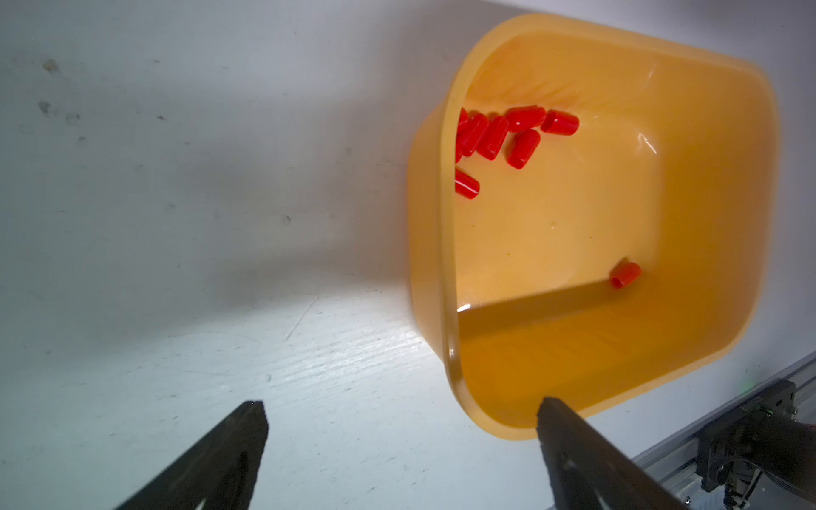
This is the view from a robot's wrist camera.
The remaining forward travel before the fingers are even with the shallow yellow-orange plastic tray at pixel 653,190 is 16.6 centimeters.
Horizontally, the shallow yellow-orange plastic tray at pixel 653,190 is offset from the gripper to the right.
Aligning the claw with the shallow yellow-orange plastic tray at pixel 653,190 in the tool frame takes 20.3 centimeters to the right and 2.5 centimeters up.
